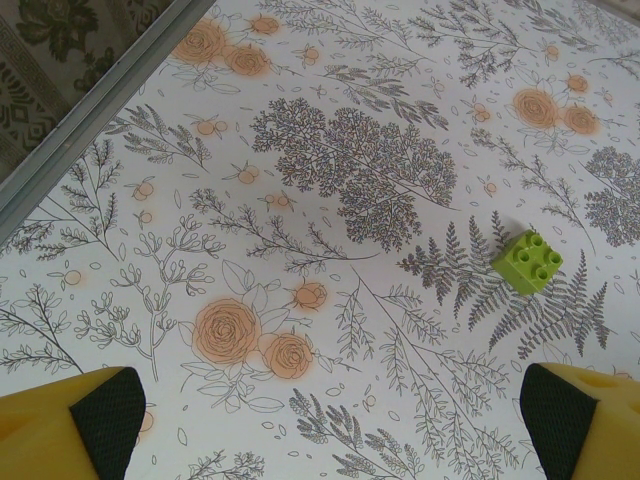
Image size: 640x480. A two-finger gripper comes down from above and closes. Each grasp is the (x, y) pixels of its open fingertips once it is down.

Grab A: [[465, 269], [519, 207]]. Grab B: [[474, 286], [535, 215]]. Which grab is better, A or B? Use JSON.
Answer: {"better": "B", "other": "slips"}

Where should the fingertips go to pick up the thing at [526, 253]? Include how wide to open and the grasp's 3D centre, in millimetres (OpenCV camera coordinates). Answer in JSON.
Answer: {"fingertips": [[489, 233], [554, 295]], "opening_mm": 61, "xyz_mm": [140, 16, 273]}

